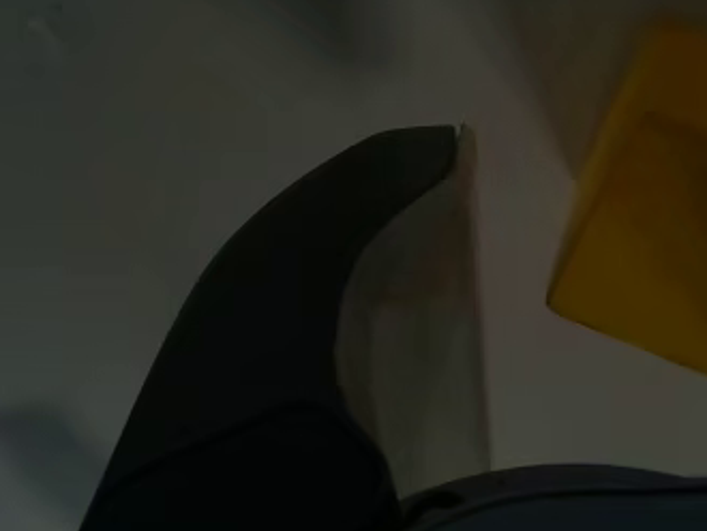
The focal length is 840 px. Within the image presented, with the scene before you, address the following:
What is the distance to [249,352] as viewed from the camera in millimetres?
82

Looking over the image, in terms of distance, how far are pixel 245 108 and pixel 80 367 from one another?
11.2cm

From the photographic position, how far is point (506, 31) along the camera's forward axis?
151 millimetres

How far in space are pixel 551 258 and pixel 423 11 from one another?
59 millimetres

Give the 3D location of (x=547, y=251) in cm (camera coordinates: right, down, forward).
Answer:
(4.2, -0.3, 17.6)

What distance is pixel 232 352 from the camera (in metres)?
0.082

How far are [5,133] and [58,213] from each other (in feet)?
0.075

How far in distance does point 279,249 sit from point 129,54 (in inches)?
4.31

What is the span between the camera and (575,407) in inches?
7.83

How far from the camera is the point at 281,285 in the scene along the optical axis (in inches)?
3.46

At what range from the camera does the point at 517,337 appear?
0.630 feet

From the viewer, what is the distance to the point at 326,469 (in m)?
0.070

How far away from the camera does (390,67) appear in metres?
0.164

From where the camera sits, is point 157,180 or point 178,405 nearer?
point 178,405

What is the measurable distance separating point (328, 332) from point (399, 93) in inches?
3.74

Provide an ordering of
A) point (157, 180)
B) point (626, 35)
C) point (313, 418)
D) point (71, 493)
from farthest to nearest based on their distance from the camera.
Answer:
point (71, 493) > point (157, 180) > point (626, 35) > point (313, 418)

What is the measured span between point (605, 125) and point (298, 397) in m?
0.094

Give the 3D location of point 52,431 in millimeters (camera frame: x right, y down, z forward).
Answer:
(-93, 52, 281)

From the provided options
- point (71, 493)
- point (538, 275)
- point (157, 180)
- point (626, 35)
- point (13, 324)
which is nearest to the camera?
point (626, 35)

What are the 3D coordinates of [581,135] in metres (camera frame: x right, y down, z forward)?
(0.044, -0.025, 0.157)

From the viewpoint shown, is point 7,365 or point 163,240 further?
point 7,365

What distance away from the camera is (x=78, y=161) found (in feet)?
0.683

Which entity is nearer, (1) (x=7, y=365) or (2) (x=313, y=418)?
(2) (x=313, y=418)
